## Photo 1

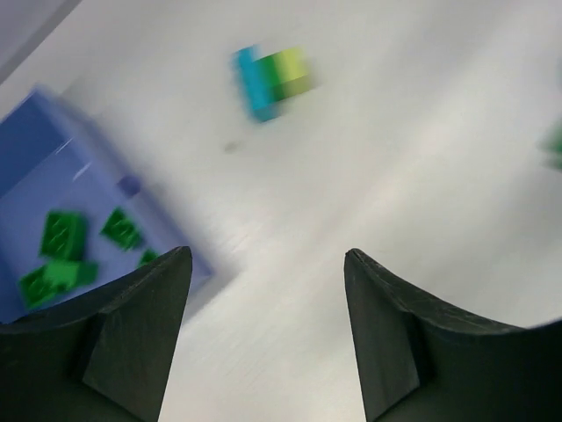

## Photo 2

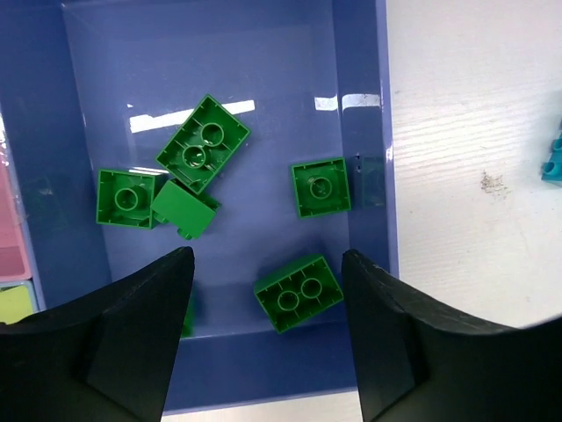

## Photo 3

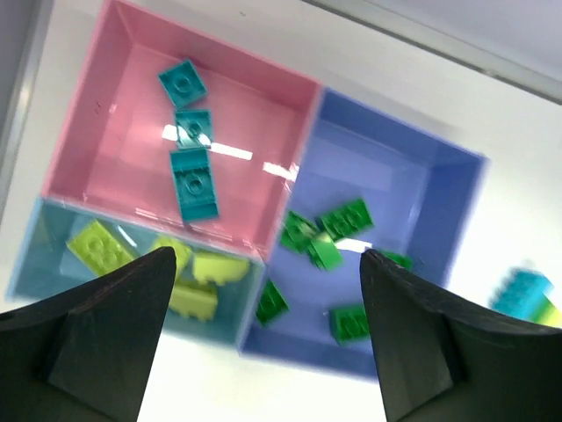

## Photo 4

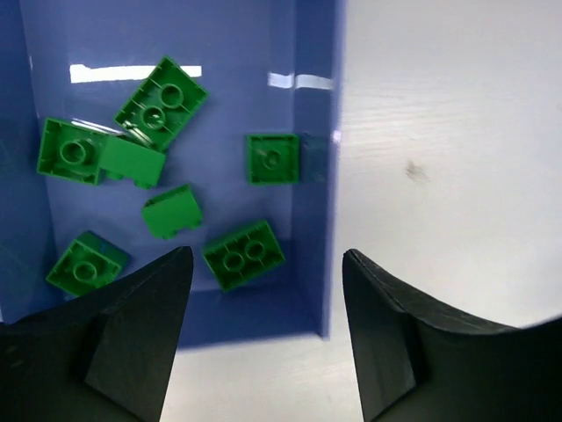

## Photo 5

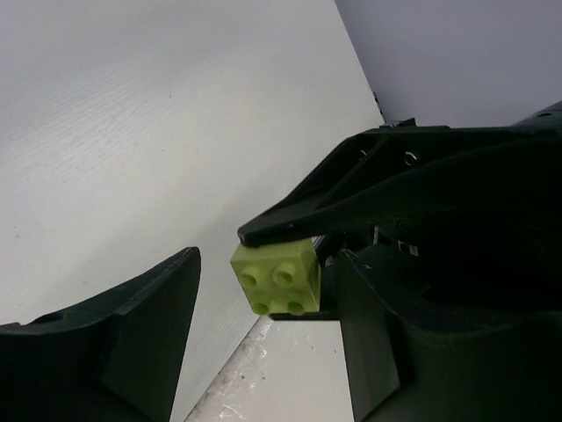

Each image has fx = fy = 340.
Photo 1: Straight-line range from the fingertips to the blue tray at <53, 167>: 325mm.
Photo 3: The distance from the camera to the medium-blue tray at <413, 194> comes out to 370mm.
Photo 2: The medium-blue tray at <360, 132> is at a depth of 179mm.
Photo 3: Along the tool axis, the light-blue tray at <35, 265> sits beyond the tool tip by 49mm.
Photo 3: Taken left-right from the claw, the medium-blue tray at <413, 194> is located 151mm right.
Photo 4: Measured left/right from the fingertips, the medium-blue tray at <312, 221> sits 26mm right.
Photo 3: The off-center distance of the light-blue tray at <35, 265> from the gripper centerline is 173mm left.
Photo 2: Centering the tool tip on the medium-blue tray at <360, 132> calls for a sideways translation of 48mm right.
